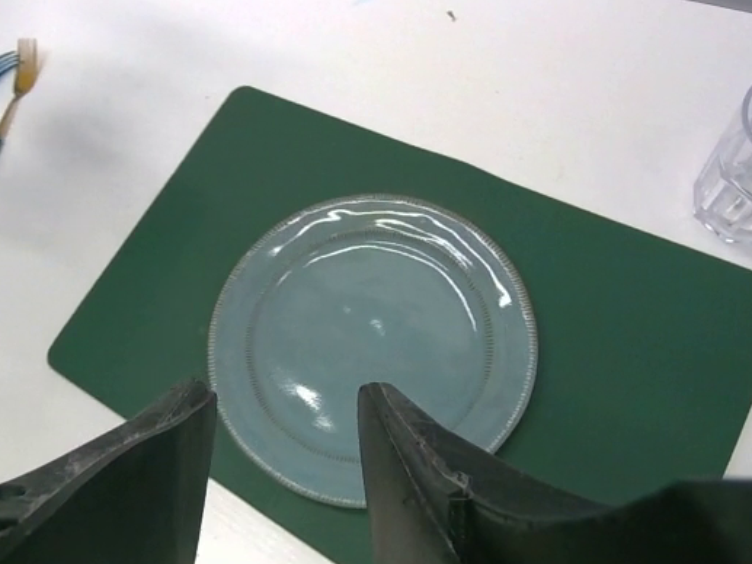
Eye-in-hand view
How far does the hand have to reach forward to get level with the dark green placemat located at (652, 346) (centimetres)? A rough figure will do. 14
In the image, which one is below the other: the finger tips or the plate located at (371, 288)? the finger tips
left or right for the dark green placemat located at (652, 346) right
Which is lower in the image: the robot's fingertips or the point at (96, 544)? the point at (96, 544)
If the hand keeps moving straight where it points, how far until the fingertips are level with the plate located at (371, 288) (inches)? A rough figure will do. 8
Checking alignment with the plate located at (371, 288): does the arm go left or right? right
